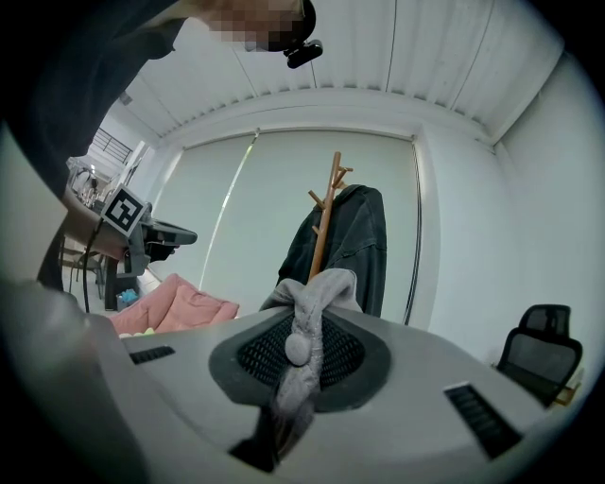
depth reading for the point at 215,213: 1.37 meters
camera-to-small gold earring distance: no small gold earring in view
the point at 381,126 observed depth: 1.11 meters
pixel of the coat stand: 321,233
